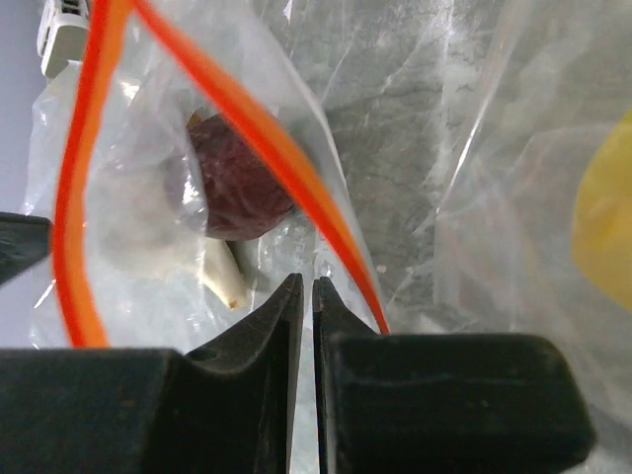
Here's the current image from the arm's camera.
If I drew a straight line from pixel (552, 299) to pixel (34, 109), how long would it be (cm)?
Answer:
65.9 centimetres
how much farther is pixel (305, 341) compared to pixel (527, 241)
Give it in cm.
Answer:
8.1 centimetres
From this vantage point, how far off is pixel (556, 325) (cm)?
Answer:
11.2 centimetres
